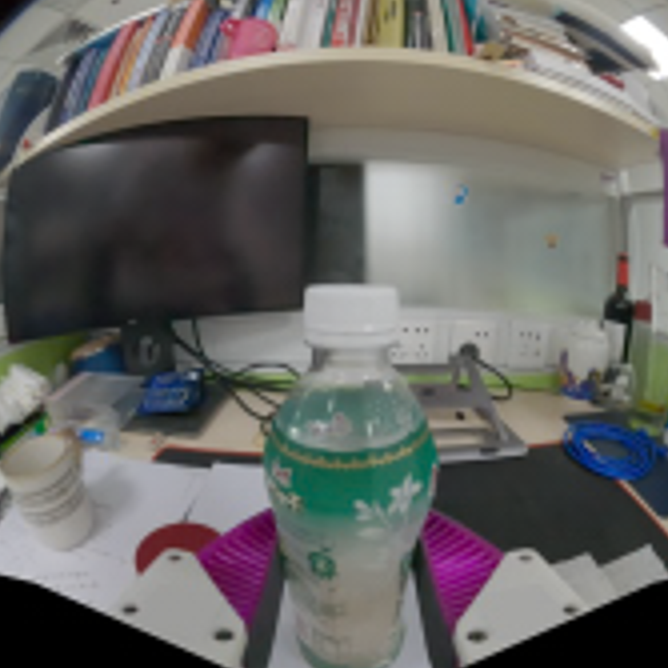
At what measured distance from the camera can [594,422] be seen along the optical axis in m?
0.422

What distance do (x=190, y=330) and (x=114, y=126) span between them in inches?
15.58

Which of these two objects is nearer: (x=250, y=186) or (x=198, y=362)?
(x=250, y=186)

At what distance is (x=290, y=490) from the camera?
0.094 metres

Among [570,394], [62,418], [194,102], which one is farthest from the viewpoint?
[570,394]

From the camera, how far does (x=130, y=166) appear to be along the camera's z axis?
42.3cm

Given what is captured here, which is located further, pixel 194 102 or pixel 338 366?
pixel 194 102

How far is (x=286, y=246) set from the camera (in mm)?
525

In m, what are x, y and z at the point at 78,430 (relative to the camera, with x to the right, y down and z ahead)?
(-0.379, 0.129, 0.396)

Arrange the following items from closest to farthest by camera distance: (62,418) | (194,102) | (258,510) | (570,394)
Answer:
1. (258,510)
2. (194,102)
3. (62,418)
4. (570,394)

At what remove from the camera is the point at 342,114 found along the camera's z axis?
1.561 feet

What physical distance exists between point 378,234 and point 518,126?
0.320 metres

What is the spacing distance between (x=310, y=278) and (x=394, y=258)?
0.504ft

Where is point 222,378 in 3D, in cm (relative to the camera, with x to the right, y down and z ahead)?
(-20.4, 7.7, 61.0)

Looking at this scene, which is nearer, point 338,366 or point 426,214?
point 338,366

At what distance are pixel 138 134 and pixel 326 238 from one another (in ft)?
1.254

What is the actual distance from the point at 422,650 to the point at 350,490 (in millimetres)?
172

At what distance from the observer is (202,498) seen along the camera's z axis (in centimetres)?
31.3

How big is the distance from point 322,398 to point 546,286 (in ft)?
2.155

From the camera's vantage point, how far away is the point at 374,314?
0.318ft

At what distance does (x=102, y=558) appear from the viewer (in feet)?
0.672

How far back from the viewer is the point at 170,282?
0.489 meters

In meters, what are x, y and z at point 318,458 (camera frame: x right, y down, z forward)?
(-0.004, 0.033, 0.090)
